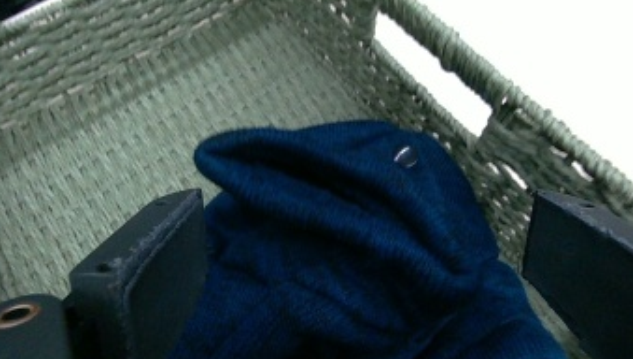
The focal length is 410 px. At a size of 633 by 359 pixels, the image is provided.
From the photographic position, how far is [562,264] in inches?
3.22

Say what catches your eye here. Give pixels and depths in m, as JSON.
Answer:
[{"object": "garment", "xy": [353, 277], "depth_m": 0.162}]

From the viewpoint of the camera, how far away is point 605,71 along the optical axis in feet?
0.948

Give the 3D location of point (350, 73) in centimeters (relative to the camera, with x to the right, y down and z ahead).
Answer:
(2.3, -7.2, 27.8)

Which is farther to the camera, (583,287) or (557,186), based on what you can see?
(557,186)

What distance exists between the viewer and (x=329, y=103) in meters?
0.291

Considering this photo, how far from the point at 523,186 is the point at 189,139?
0.217m

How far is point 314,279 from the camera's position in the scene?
0.161 m

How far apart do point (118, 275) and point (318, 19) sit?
244 millimetres

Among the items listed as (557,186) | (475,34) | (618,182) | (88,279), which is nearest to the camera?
(88,279)

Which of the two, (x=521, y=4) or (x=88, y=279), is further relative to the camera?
(x=521, y=4)

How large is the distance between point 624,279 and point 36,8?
0.329 meters

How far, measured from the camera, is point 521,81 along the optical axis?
0.959ft

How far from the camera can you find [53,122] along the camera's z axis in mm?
308

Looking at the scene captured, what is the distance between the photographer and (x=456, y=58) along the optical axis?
165mm

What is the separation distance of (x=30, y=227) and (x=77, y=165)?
5.0 cm

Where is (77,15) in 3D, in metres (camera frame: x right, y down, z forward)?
(-0.159, -0.109, 0.275)

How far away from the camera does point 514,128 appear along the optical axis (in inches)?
6.27
